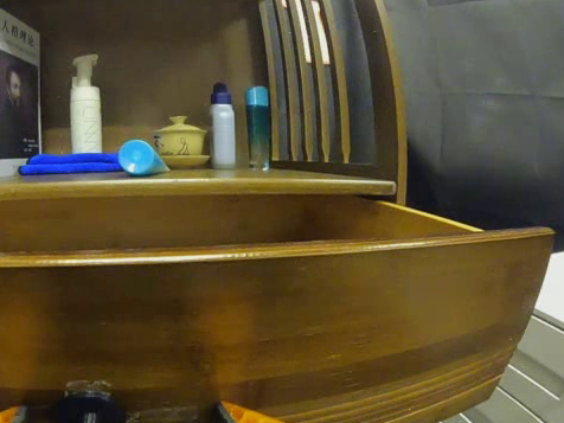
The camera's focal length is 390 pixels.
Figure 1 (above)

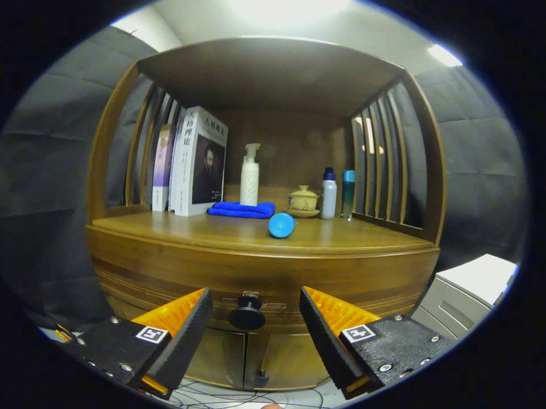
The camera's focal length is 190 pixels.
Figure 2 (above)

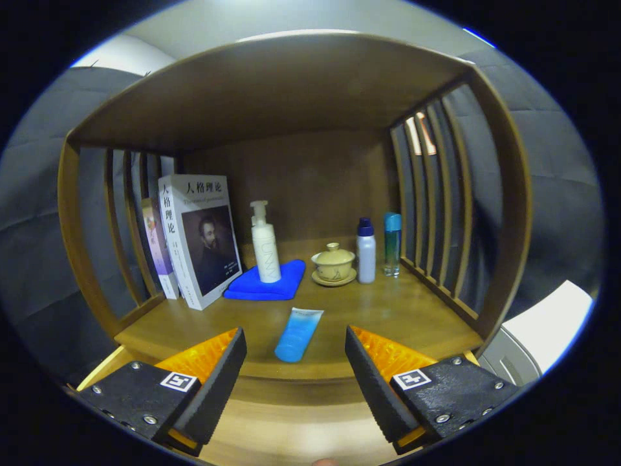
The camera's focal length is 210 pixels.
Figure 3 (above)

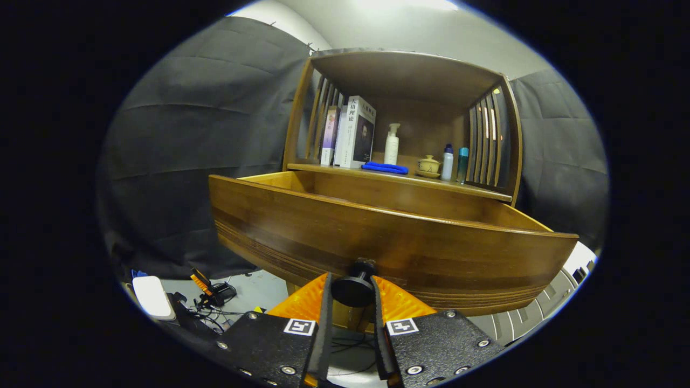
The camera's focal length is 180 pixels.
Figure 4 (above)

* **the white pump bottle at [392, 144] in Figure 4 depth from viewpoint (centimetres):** 55.9
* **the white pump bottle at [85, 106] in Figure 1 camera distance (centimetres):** 47.1
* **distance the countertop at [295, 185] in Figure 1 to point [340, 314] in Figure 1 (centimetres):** 18.5
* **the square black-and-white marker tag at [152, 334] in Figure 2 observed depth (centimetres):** 5.3
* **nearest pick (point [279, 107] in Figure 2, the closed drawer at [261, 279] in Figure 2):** closed drawer at [261, 279] in Figure 2
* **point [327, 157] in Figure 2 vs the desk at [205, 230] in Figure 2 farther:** point [327, 157] in Figure 2
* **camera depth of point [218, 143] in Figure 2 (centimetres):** 43.9
